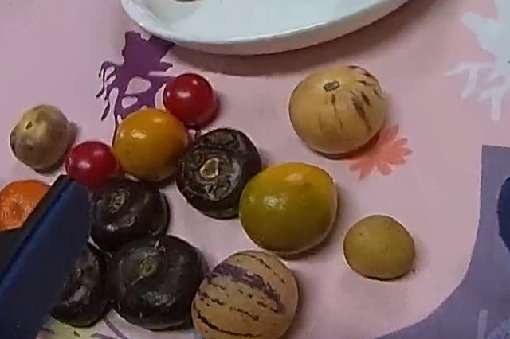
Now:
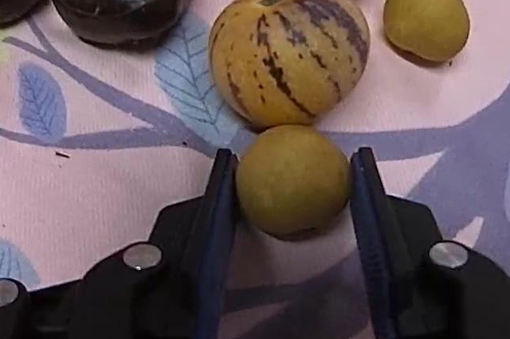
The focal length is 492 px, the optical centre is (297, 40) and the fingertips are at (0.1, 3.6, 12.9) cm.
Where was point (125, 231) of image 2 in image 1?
out of view
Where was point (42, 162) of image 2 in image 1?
out of view
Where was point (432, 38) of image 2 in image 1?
[381, 265]
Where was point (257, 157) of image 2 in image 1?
out of view
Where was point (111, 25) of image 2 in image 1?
[153, 321]
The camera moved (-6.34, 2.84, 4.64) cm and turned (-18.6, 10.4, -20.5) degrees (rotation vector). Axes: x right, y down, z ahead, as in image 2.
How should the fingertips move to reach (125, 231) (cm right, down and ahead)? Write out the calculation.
Same point in image 1: out of view, so can't triangulate
Estimated depth ≈ 11.5 cm
Right of the camera ≈ -4.5 cm
Down from the camera ≈ 5.0 cm
Offset = (right, down, depth) - fingertips = (-4.5, 5.0, 11.5) - (0.1, 3.6, 12.9) = (-4.6, 1.4, -1.4) cm
Between the fingers? maybe
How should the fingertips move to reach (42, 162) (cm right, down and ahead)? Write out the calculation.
Same point in image 1: out of view, so can't triangulate
Estimated depth ≈ 12.1 cm
Right of the camera ≈ -7.1 cm
Down from the camera ≈ 3.4 cm
Offset = (right, down, depth) - fingertips = (-7.1, 3.4, 12.1) - (0.1, 3.6, 12.9) = (-7.2, -0.2, -0.8) cm
Between the fingers? no
